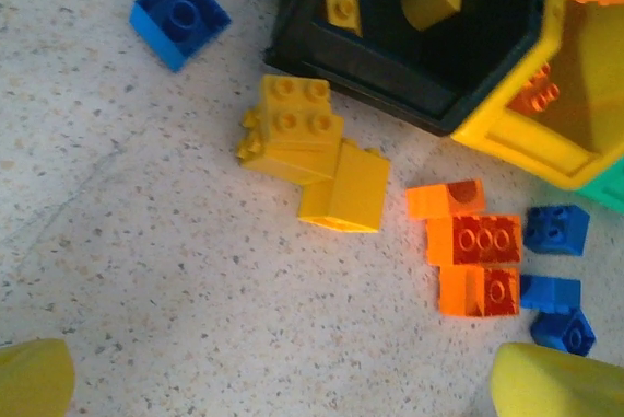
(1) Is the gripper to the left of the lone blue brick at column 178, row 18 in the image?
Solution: no
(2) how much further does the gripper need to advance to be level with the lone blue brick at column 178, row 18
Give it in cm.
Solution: 14.5 cm
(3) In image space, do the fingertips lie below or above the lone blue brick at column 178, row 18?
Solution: below
